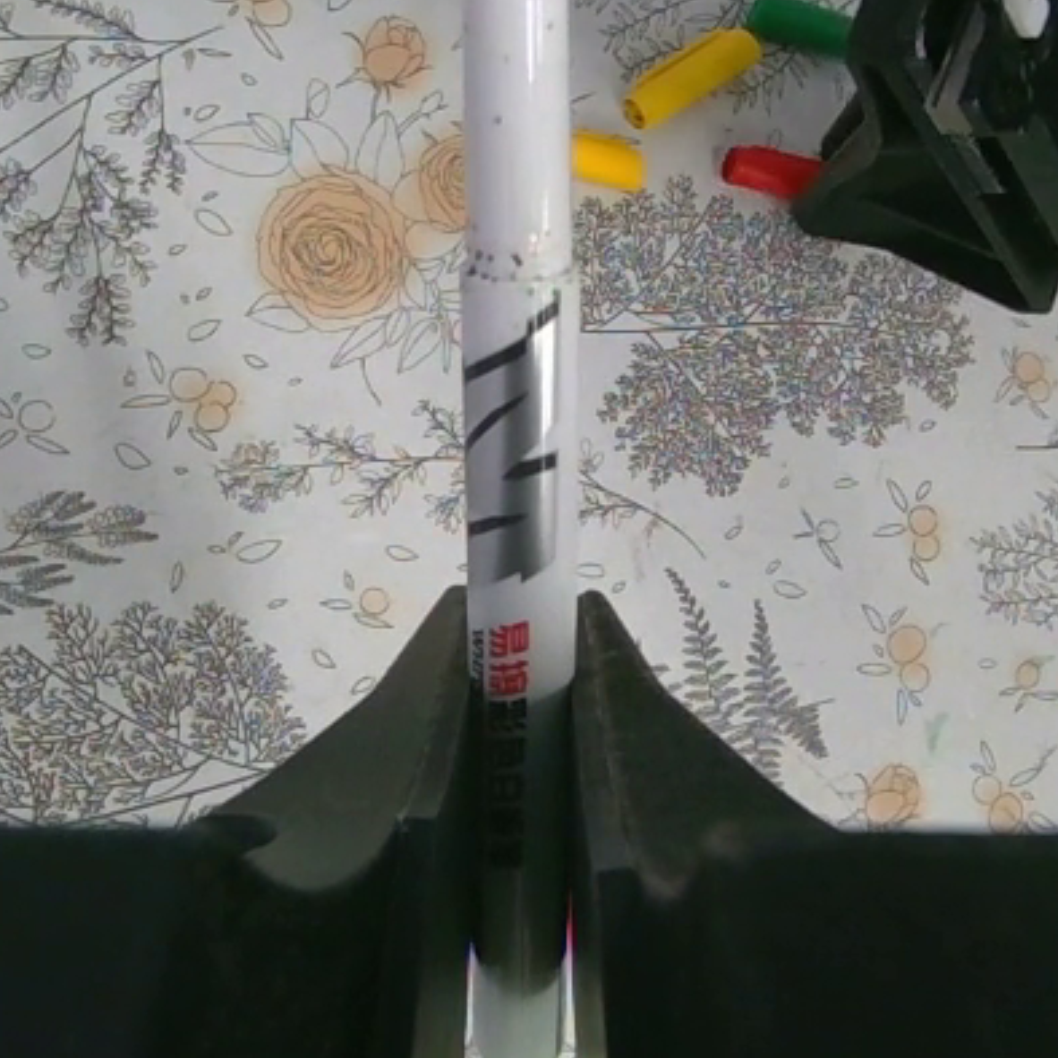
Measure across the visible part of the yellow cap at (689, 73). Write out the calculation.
Actual size ≈ 4.4 cm
Edge pixels: (623, 113), (752, 36)
Size in the image = √((752 − 623)² + (113 − 36)²) = 150 px
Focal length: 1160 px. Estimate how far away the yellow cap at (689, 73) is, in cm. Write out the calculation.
Distance from the camera = focal length × actual size ÷ size in the image = 1160 × 4.4 ÷ 150 = 34.0 cm
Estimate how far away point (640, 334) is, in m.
0.323
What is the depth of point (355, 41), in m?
0.307
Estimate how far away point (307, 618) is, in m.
0.294
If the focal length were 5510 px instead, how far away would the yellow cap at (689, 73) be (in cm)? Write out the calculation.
Distance from the camera = focal length × actual size ÷ size in the image = 5510 × 4.4 ÷ 150 = 161.6 cm
